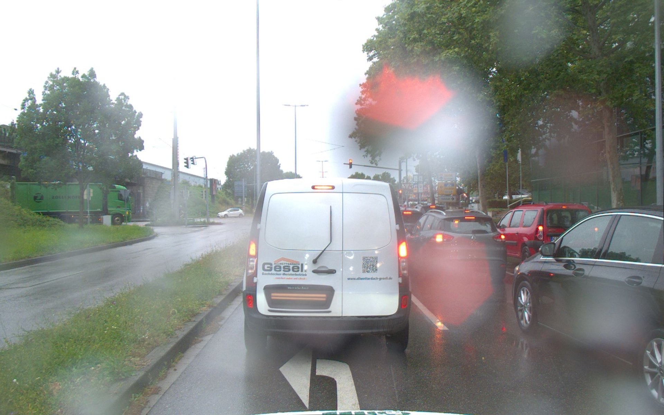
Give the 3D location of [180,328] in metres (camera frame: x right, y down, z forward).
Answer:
(-1.73, 1.30, 6.15)

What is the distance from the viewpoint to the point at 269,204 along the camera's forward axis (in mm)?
5537

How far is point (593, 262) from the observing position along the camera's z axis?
212 inches

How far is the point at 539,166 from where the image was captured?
159 feet

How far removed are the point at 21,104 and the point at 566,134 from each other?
29.6 metres

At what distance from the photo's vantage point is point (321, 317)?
212 inches

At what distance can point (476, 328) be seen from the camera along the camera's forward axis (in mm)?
11236

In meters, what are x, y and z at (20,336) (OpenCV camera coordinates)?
(-3.60, 1.43, 6.34)

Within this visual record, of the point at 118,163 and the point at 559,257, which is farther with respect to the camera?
the point at 118,163

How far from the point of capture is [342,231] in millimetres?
5495

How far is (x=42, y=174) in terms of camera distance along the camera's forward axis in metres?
30.0

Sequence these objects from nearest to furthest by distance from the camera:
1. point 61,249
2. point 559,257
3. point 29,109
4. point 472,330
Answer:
point 559,257
point 472,330
point 61,249
point 29,109

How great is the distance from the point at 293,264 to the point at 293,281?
0.16 metres

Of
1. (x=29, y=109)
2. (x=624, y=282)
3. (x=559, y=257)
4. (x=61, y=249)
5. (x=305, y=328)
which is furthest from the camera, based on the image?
(x=29, y=109)

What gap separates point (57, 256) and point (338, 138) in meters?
17.4

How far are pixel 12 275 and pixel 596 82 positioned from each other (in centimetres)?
1934

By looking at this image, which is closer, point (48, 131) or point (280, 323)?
point (280, 323)

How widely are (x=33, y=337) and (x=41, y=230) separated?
86.7 feet

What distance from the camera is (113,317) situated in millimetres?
6553

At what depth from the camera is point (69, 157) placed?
1333 inches

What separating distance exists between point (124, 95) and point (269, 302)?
29419mm

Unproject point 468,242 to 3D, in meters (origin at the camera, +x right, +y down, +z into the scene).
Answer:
(2.67, 0.75, 11.39)

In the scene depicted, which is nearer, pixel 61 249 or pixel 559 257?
pixel 559 257
